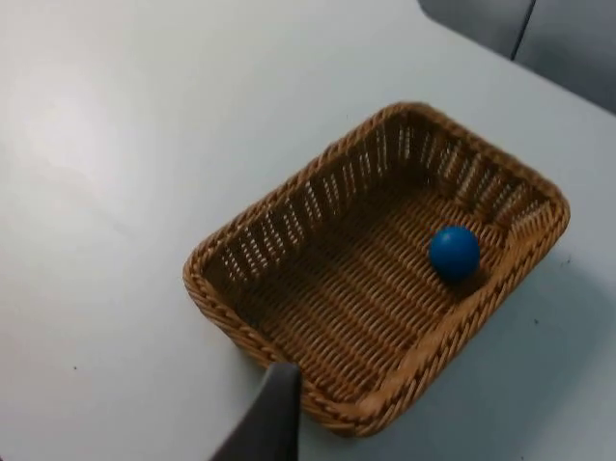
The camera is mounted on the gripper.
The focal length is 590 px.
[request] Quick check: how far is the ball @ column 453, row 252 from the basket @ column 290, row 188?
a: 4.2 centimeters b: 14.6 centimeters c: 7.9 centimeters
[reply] b
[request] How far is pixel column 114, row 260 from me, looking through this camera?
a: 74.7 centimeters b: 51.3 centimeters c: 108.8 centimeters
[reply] b
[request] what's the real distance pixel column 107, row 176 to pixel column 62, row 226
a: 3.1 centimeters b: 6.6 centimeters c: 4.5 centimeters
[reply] b
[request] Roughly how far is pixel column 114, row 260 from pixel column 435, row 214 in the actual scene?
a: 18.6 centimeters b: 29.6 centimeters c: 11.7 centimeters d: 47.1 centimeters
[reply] b
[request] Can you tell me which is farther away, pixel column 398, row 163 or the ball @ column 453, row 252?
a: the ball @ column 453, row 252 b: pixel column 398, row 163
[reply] b
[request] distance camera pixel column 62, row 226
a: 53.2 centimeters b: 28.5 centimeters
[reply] a
